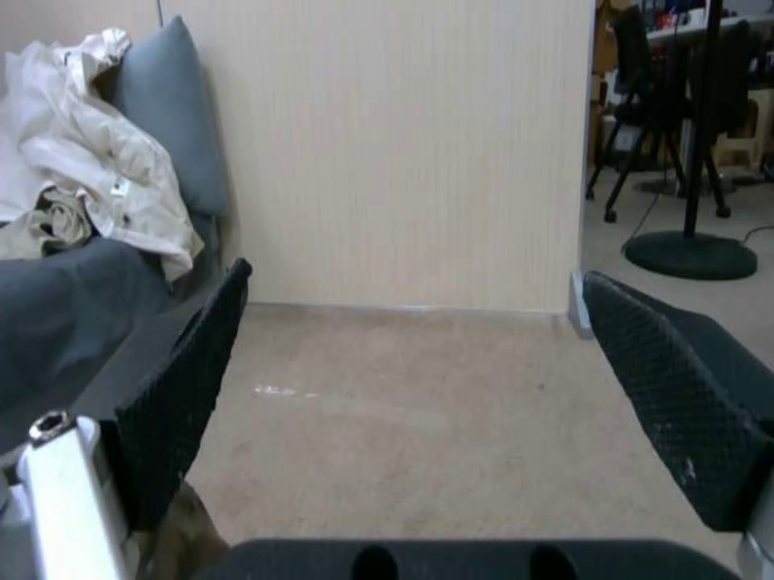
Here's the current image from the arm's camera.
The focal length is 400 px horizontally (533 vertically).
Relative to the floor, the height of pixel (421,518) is 0.0 centimetres.
